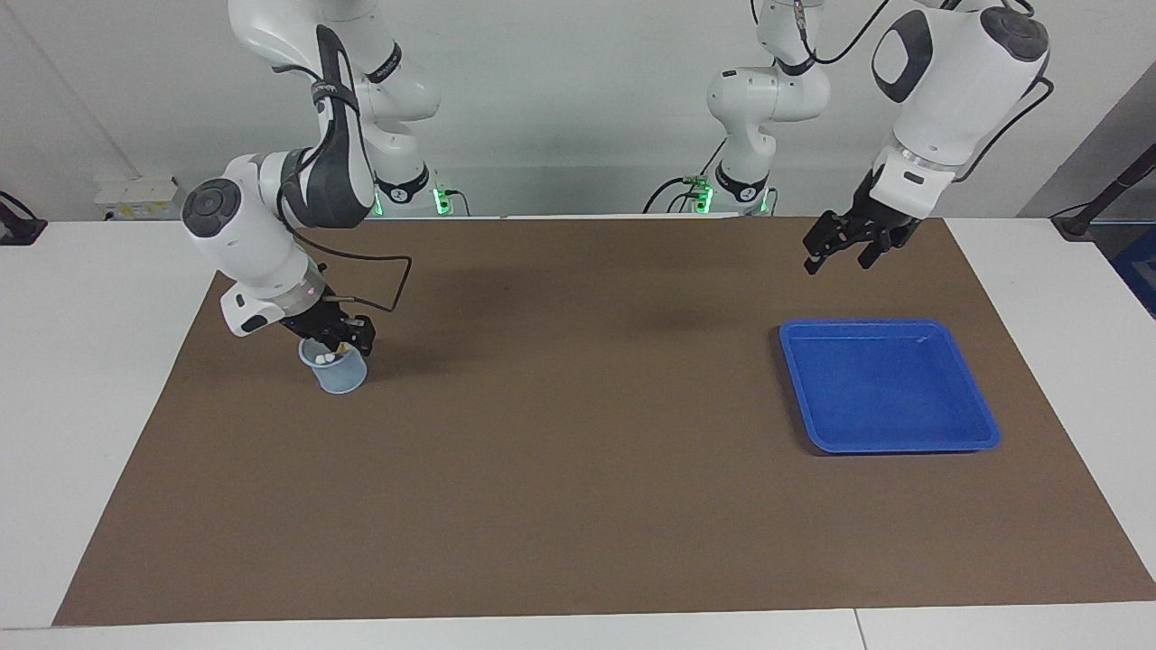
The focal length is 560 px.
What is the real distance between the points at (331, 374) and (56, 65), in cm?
141.7
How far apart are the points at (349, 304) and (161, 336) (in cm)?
34.1
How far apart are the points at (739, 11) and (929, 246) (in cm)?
81.4
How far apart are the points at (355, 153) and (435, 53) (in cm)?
104.8
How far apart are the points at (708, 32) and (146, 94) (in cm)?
161.6
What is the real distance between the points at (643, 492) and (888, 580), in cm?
37.3
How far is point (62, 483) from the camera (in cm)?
88.2
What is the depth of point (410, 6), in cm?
147.0
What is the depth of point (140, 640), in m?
0.757
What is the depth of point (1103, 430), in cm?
97.3
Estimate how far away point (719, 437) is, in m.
0.949
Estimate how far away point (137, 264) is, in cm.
113.9
